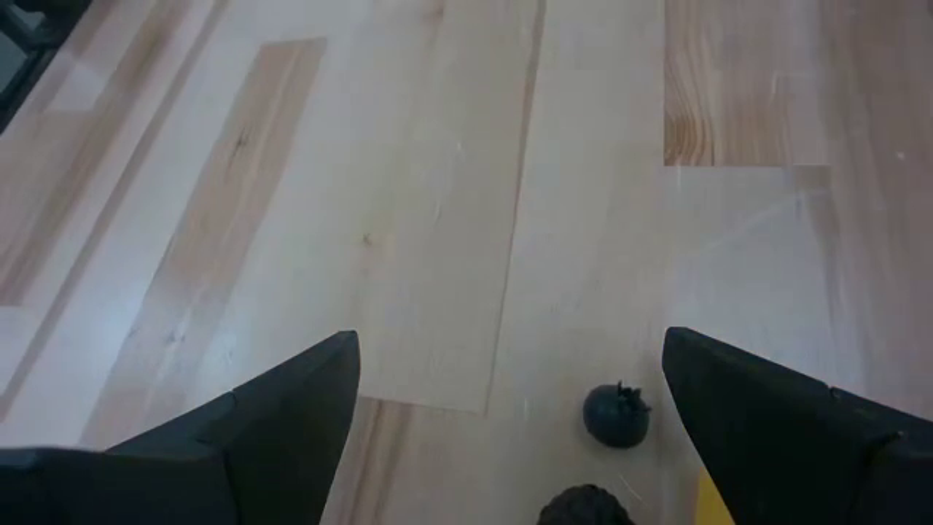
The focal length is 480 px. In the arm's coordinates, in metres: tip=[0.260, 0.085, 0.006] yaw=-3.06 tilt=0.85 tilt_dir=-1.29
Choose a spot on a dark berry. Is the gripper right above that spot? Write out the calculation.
Dark berry: pixel (615, 413)
Going straight down, the gripper lands at: (526, 371)
Error right in the image ≈ 0.022 m
Error up in the image ≈ -0.013 m
Image right, in the arm's axes = (cos(yaw), sin(yaw)) = (cos(-3.06), sin(-3.06)) = (-0.997, -0.082)
Image up, in the arm's axes = (-sin(yaw), cos(yaw)) = (0.082, -0.997)
Move = error right × image right + error up × image up = 0.022 × (-0.997, -0.082) + (-0.013) × (0.082, -0.997) = (-0.023, 0.011) m
Goal = tip + move = (0.260, 0.085) + (-0.023, 0.011) = (0.237, 0.096) m
Distance to move = √((-0.023)² + 0.011²) = 0.025 m
Lined up (within 0.02 m)? 0.025 ≥ 0.02, so no
